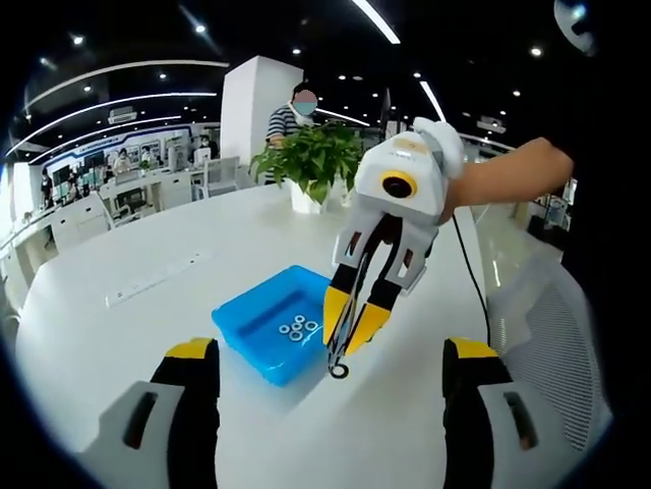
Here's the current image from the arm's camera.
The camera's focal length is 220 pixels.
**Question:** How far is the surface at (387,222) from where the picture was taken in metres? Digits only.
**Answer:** 0.20

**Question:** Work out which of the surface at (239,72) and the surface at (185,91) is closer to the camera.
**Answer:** surface at (239,72)

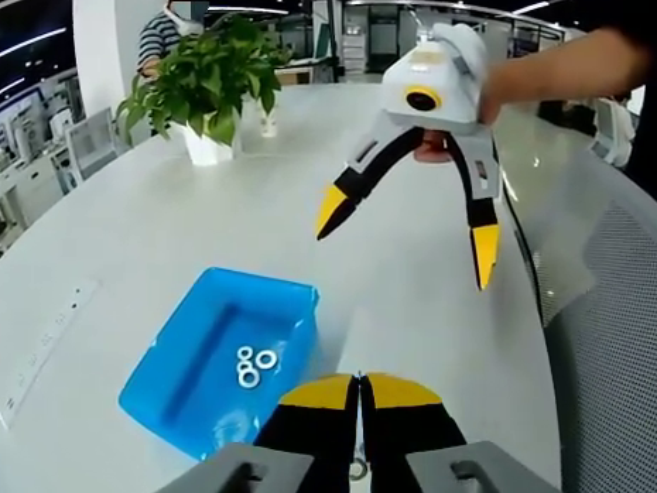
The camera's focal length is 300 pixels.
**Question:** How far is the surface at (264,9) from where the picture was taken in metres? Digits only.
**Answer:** 4.24

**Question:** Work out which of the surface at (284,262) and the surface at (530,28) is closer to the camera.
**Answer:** surface at (284,262)

